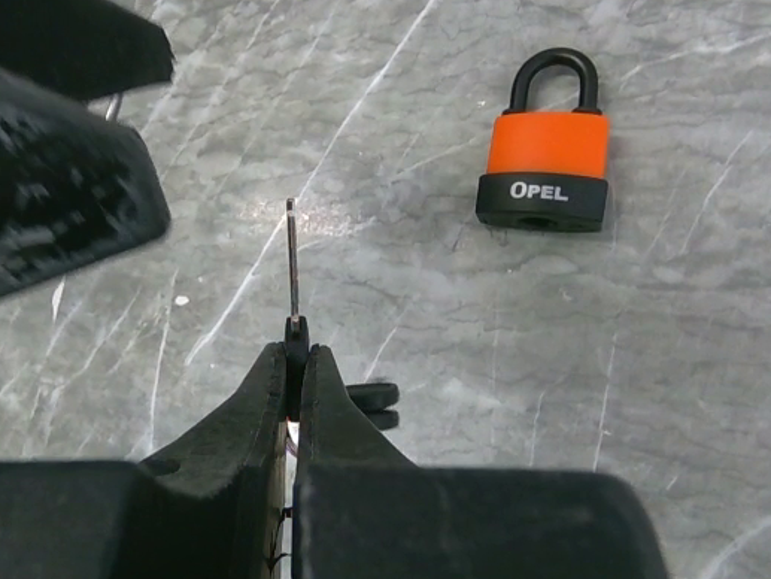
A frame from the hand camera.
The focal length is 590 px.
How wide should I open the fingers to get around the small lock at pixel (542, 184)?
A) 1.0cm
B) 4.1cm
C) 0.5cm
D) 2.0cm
B
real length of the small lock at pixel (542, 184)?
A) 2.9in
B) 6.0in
A
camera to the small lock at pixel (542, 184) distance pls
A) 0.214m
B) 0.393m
A
